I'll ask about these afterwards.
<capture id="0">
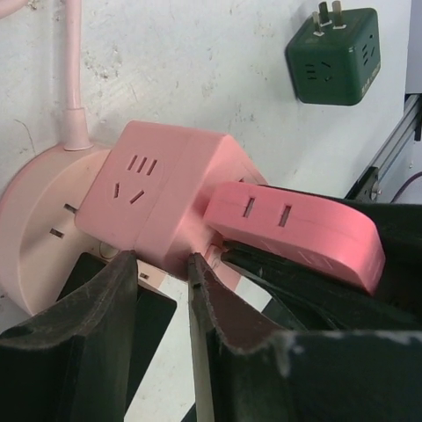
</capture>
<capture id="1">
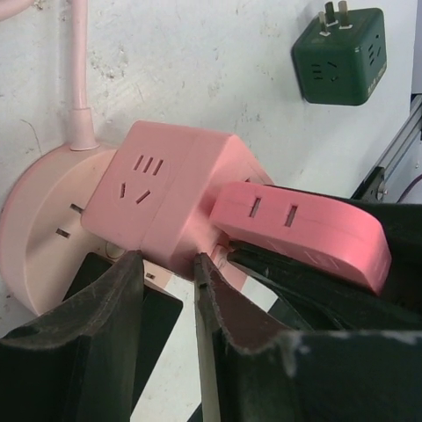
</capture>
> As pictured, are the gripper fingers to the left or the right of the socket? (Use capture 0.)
left
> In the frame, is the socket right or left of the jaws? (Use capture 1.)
right
